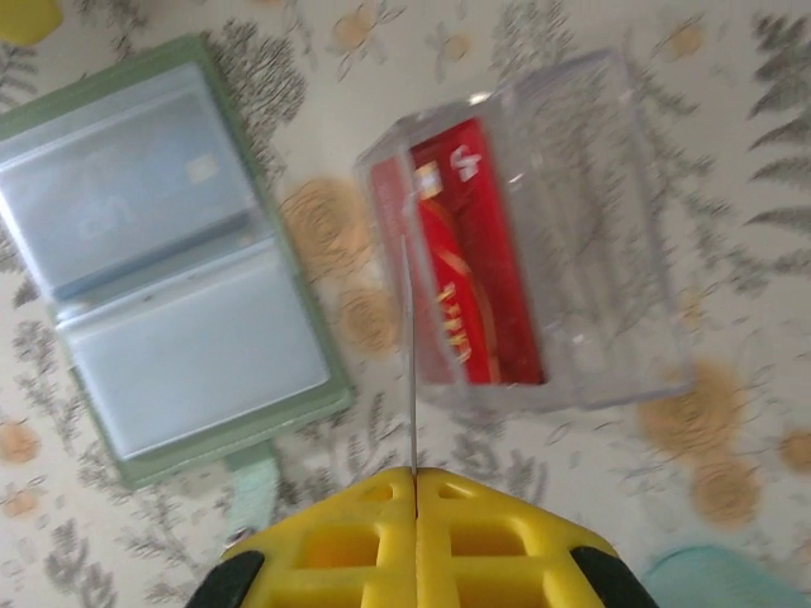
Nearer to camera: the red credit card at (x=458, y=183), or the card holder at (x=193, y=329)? The red credit card is the nearer one.
